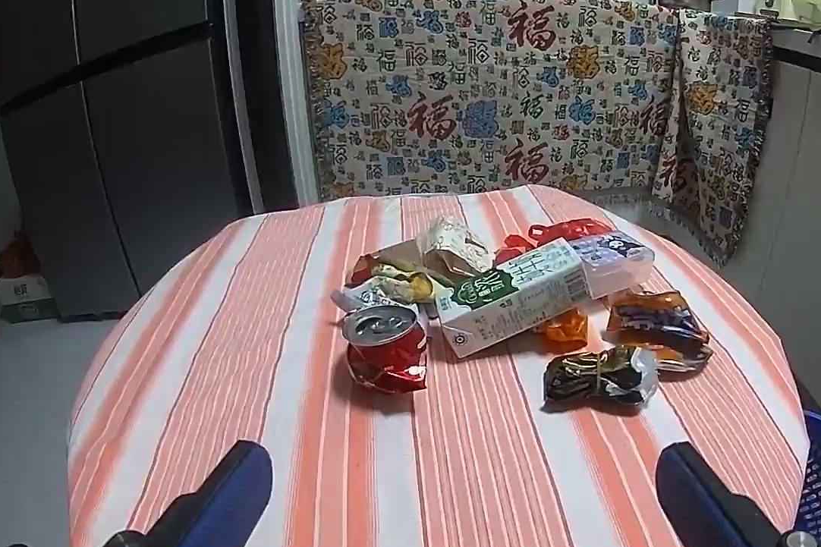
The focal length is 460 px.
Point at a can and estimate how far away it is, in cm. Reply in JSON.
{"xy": [387, 333], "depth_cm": 31.8}
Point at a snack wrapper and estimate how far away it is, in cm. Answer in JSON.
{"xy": [623, 375], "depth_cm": 31.5}
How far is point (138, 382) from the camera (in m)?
0.335
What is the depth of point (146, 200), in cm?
101.0
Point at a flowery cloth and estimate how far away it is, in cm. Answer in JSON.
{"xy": [479, 86], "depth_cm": 103.5}
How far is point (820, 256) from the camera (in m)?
0.730
